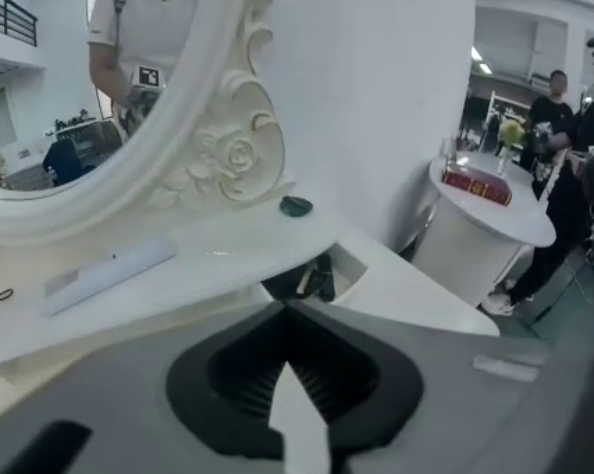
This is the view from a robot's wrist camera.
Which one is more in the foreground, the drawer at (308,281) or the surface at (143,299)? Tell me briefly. The surface at (143,299) is closer.
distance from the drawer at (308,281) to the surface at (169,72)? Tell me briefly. Estimated: 326 mm.
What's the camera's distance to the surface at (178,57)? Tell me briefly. Somewhere near 162 mm.
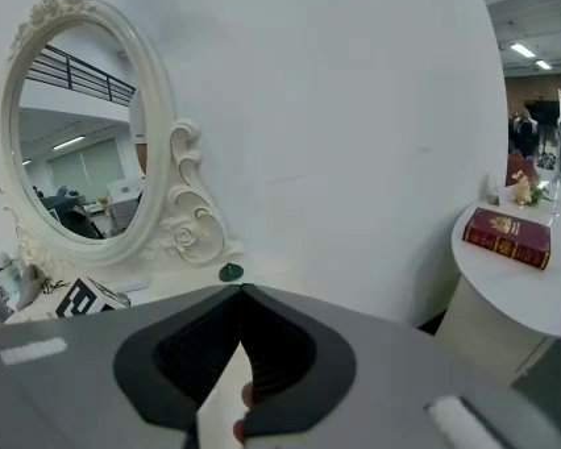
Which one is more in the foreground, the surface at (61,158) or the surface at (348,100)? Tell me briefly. The surface at (348,100) is closer.
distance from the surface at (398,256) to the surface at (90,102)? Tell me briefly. Estimated: 5056 mm.
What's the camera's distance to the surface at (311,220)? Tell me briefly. Somewhere near 519 mm.
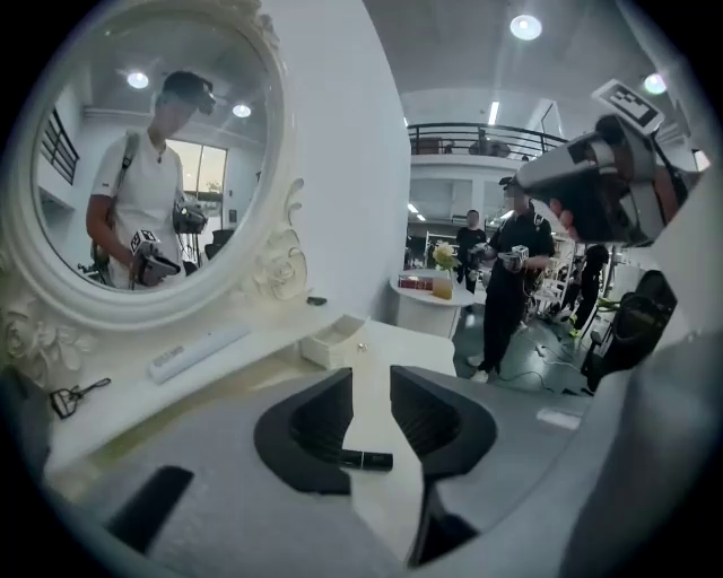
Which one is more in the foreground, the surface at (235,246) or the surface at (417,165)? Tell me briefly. The surface at (235,246) is closer.
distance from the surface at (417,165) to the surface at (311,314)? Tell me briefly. Estimated: 3656 mm.
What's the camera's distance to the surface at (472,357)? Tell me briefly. Somewhere near 1504 mm.
